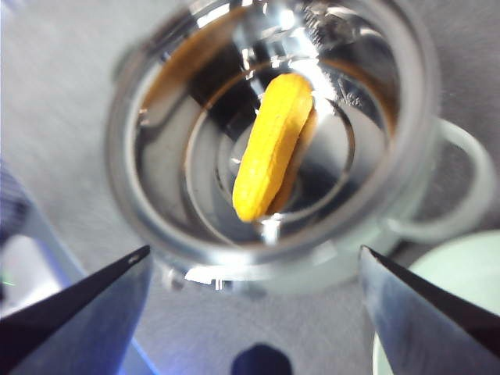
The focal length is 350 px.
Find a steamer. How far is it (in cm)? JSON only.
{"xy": [118, 157], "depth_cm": 26.2}
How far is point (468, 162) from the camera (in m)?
0.313
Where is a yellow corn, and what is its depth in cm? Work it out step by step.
Position in the image: (273, 144)
Endpoints: (248, 222), (298, 74)
Apparent span = sqrt((298 - 248)^2 + (222 - 74)^2) = 156 px
Real span ≈ 13.7 cm
Distance = focal length * real span / apparent span = 350 * 13.7 / 156 = 30.7 cm
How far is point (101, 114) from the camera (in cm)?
49.3
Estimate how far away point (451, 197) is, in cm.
30.8
